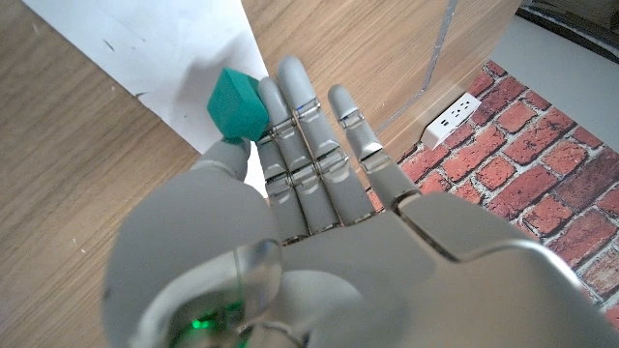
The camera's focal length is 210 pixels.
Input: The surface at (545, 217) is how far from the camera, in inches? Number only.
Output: 20.3
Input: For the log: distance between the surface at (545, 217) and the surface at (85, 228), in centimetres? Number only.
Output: 82.1
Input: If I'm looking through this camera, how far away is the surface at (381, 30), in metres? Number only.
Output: 0.213
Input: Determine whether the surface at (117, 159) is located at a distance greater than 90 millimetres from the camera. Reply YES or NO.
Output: YES
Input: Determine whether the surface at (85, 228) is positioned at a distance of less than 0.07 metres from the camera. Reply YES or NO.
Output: NO
